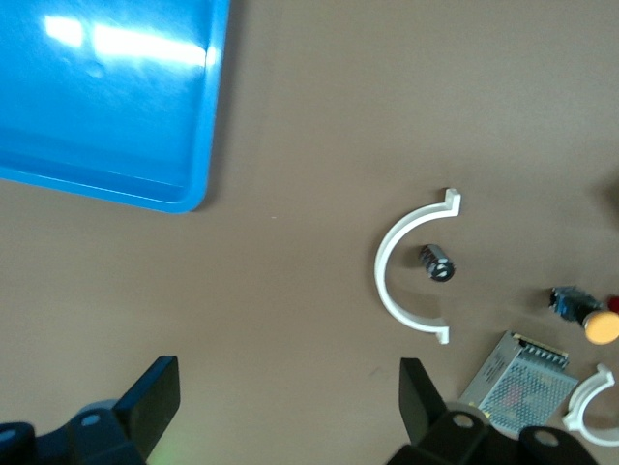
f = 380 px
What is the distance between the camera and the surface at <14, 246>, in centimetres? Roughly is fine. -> ~46 cm
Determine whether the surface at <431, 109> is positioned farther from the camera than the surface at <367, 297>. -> no
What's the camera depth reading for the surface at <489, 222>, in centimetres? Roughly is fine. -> ~45 cm
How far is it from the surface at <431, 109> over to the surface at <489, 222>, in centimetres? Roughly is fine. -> ~15 cm
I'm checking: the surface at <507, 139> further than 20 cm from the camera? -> yes
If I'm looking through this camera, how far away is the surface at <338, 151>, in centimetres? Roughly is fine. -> ~42 cm
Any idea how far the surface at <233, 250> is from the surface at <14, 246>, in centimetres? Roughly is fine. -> ~27 cm
